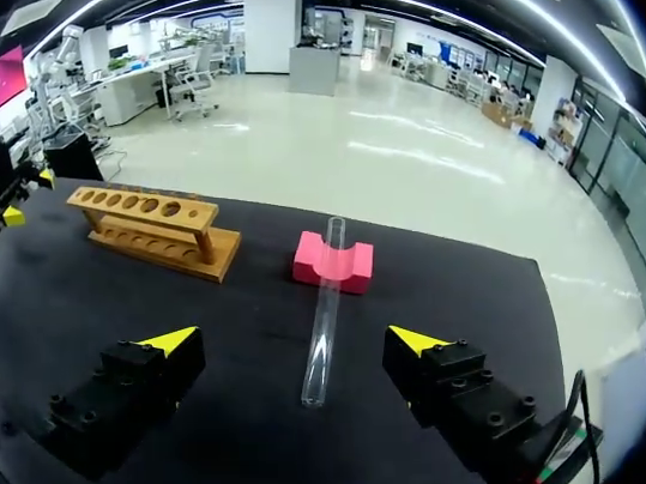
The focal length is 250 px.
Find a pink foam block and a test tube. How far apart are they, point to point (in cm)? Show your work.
Pink foam block: at (349, 267), depth ~ 25.9 cm
Test tube: at (323, 334), depth ~ 23.6 cm
Difference across the image ~ 7.0 cm
Depth difference = 25.9 - 23.6 = 2.3 cm
Straight-line distance = sqrt(difference across the image**2 + depth difference**2) = sqrt(7.0**2 + 2.3**2) = 7.4 cm
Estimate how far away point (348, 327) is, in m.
0.243
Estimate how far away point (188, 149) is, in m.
2.103
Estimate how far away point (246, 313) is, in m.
0.247
